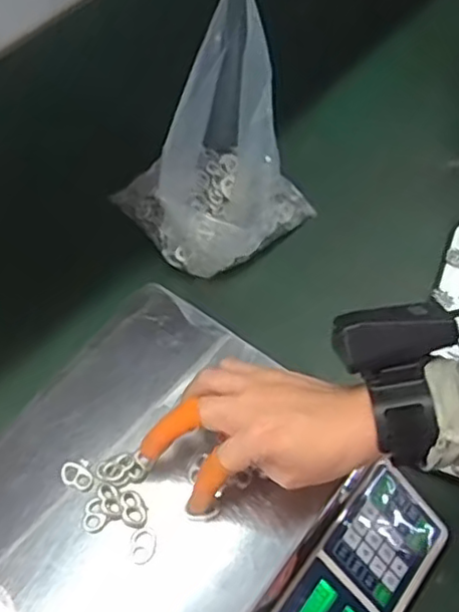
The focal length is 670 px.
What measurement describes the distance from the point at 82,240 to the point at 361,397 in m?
0.711

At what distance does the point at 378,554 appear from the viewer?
1.640ft

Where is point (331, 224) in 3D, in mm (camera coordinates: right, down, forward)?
(113, -88, 773)

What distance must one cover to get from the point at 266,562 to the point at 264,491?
5.0cm

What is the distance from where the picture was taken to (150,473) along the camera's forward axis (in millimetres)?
469

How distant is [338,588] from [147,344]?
23.5 cm

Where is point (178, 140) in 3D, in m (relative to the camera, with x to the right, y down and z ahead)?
(-0.040, -0.127, 0.547)

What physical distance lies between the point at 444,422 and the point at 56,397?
272 mm

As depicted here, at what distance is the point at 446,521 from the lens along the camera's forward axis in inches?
21.92

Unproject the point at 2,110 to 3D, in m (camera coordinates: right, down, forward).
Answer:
(-0.313, -0.265, 0.959)

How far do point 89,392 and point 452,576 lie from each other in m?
0.333

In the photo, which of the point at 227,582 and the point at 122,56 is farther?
the point at 122,56

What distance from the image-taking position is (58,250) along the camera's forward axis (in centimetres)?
103.1

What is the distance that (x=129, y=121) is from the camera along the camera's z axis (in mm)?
1029

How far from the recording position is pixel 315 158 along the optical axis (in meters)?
0.800

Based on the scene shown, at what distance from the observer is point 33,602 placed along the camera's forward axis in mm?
408

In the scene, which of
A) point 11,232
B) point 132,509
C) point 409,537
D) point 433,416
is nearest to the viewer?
point 433,416

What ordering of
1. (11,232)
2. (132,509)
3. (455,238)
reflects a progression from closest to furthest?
(132,509) < (455,238) < (11,232)

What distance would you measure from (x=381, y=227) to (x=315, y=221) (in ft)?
0.249

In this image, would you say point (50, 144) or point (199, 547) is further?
point (50, 144)

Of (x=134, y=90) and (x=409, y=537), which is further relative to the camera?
(x=134, y=90)

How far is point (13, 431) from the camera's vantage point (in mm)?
482

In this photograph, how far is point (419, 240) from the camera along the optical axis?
0.786m
